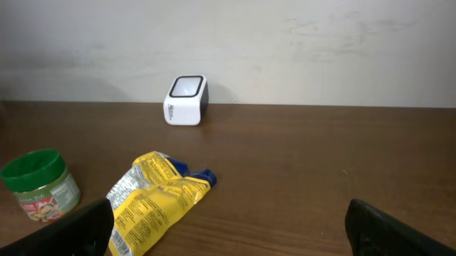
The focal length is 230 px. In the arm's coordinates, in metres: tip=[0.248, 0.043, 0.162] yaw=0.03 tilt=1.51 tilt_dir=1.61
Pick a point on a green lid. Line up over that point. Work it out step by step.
Green lid: at (33, 170)
Going straight down, the gripper lands: below the picture
Gap right in the picture ≈ -0.266 m
Gap up in the picture ≈ 0.173 m
Picture right, in the arm's axes = (cos(yaw), sin(yaw)) = (cos(0.03), sin(0.03)) = (1.000, 0.030)
Picture up, in the arm's axes = (-sin(yaw), cos(yaw)) = (-0.030, 1.000)
Move = gap right * picture right + gap up * picture up = -0.266 * (1.000, 0.030) + 0.173 * (-0.030, 1.000) = (-0.271, 0.165) m
Goal = tip + move = (0.248, 0.043) + (-0.271, 0.165) = (-0.023, 0.208) m
Distance to move = sqrt((-0.271)^2 + 0.165^2) = 0.317 m
Lined up before moving (within 0.02 m)? 0.317 >= 0.02, so no
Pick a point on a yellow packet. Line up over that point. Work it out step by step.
Yellow packet: at (165, 193)
Going straight down, the gripper lands: below the picture
Gap right in the picture ≈ -0.098 m
Gap up in the picture ≈ 0.173 m
Picture right, in the arm's axes = (cos(yaw), sin(yaw)) = (cos(0.03), sin(0.03)) = (1.000, 0.030)
Picture up, in the arm's axes = (-sin(yaw), cos(yaw)) = (-0.030, 1.000)
Move = gap right * picture right + gap up * picture up = -0.098 * (1.000, 0.030) + 0.173 * (-0.030, 1.000) = (-0.103, 0.170) m
Goal = tip + move = (0.248, 0.043) + (-0.103, 0.170) = (0.145, 0.213) m
Distance to move = sqrt((-0.103)^2 + 0.170^2) = 0.199 m
Lined up before moving (within 0.02 m)? 0.199 >= 0.02, so no
